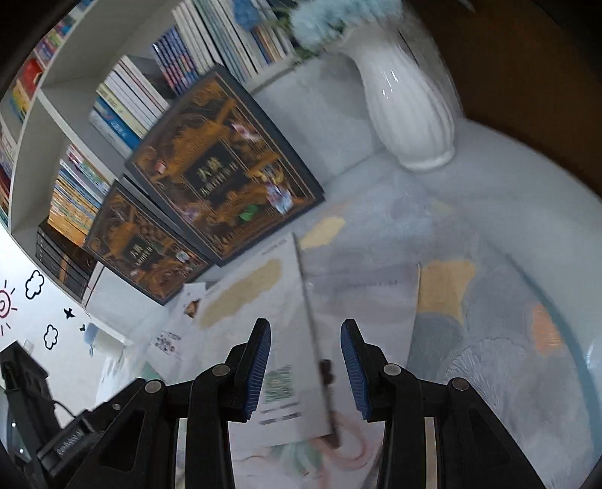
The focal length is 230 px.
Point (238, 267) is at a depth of 30.3 centimeters.
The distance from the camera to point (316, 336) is 15.9 centimeters.
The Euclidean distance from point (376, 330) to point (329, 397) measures 5.0 centimeters.
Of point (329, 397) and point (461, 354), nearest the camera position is point (461, 354).
